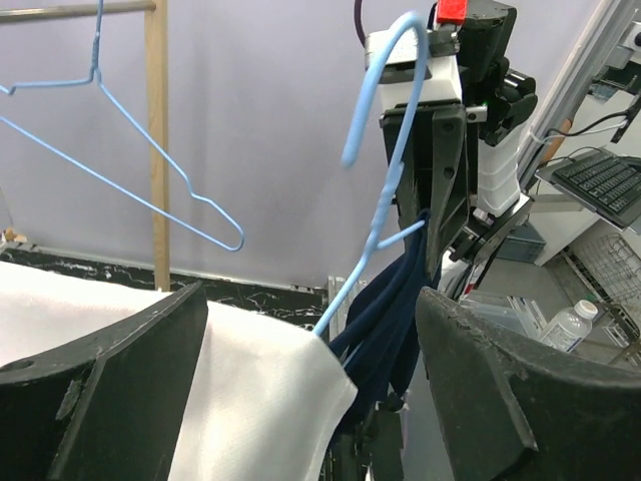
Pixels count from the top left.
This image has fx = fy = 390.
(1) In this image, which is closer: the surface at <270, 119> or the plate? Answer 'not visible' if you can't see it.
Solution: not visible
(2) What distance separates the bunched navy shirt from the camera? Round it. Answer 'not visible' if you can't see it.
Solution: 11 inches
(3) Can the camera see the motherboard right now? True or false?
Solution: false
